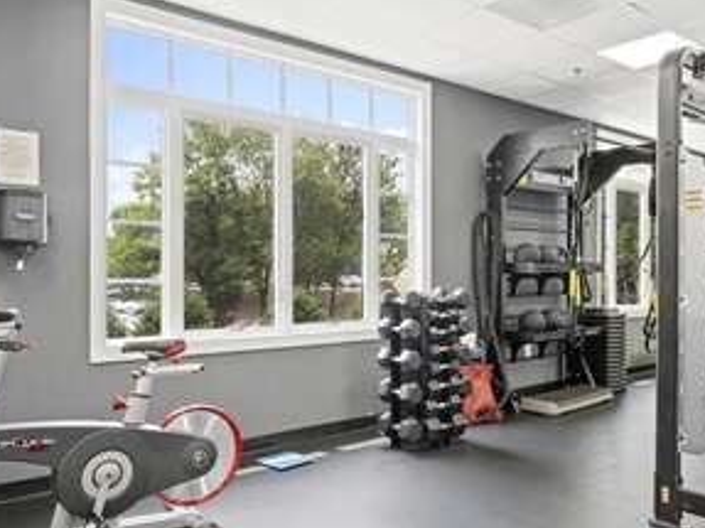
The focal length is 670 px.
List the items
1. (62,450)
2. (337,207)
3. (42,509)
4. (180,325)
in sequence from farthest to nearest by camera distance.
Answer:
(337,207) > (180,325) > (42,509) > (62,450)

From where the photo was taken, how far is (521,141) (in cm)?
607

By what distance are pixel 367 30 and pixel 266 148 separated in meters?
1.14

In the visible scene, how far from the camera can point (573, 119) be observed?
7526 mm

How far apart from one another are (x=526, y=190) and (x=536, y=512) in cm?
391

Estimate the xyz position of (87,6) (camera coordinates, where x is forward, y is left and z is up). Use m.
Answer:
(4.28, 1.57, 1.54)

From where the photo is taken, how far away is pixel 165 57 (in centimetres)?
467

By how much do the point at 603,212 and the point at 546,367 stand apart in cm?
223

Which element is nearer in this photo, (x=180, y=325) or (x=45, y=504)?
(x=45, y=504)

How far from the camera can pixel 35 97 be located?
13.4 feet

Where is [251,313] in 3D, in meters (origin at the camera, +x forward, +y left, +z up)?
(5.04, 0.72, -0.38)

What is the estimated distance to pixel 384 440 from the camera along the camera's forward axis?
5.04 meters

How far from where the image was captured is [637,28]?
4762mm

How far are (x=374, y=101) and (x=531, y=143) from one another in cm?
147

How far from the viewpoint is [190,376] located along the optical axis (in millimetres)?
4553

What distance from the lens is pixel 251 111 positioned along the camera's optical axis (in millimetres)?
5008

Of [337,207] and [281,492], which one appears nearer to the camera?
[281,492]

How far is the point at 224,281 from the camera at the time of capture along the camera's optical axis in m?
4.90

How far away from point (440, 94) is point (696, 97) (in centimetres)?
306

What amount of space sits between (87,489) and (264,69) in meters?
3.29

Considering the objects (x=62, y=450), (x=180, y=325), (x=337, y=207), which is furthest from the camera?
(x=337, y=207)

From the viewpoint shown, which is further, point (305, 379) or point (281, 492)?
point (305, 379)

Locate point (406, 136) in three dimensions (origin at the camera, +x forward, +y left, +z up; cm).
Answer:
(592, -51, 111)
